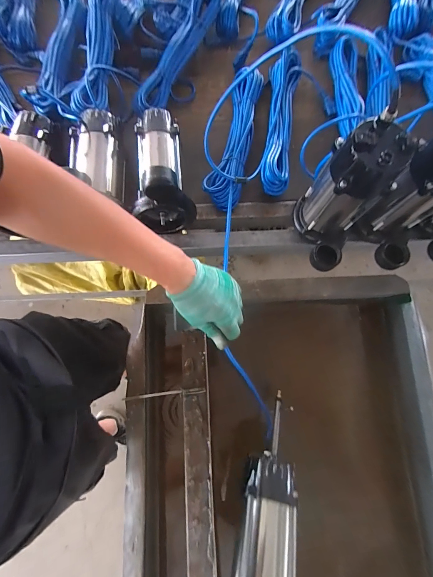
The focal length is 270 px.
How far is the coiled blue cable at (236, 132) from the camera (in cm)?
58.9
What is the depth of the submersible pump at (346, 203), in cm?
45.9
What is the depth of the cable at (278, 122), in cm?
59.7
